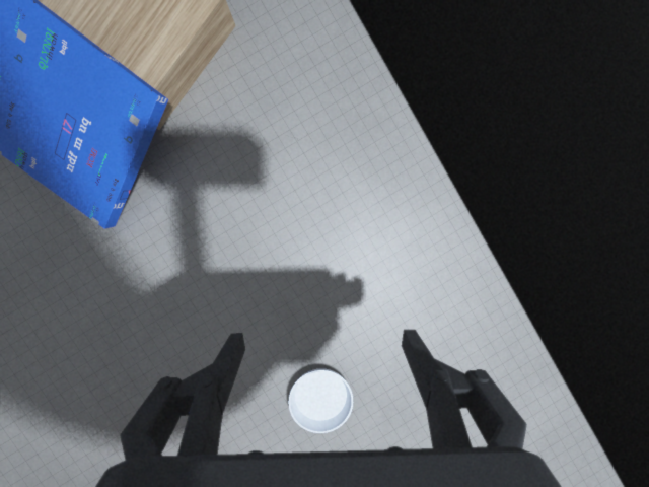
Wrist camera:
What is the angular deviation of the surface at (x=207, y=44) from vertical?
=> ~0°
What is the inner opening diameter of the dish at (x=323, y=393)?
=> ~50 mm
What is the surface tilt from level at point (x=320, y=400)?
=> ~0°
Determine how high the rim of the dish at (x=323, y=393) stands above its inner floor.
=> ~8 mm
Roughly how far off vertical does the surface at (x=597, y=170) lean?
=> ~0°
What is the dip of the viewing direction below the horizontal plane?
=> ~87°
